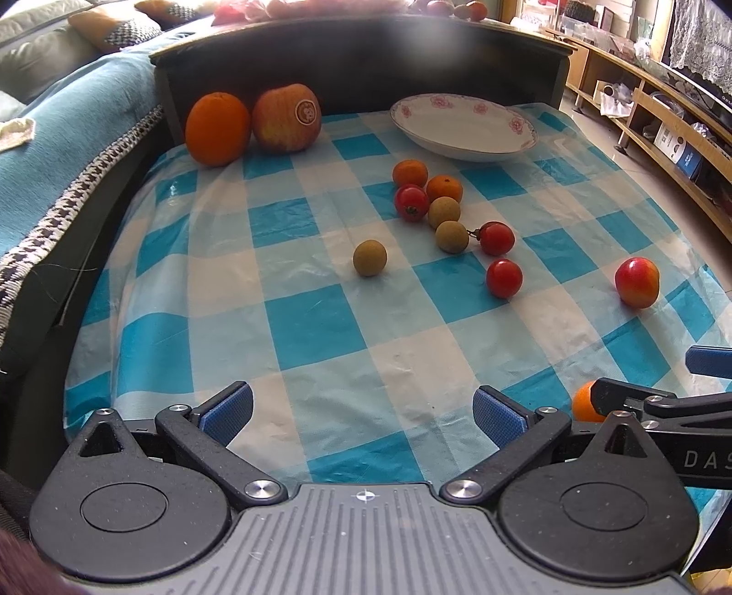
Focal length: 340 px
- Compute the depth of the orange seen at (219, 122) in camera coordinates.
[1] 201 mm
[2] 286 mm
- 2
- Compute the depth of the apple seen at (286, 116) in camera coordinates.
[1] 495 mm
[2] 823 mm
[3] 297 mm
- 3
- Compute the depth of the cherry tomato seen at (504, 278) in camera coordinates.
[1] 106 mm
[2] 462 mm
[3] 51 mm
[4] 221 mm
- 4
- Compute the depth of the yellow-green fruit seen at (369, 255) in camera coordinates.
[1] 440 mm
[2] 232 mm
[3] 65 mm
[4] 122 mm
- 2
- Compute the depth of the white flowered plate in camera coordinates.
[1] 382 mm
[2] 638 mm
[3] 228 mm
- 1
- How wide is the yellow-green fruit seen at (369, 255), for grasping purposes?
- 25 mm
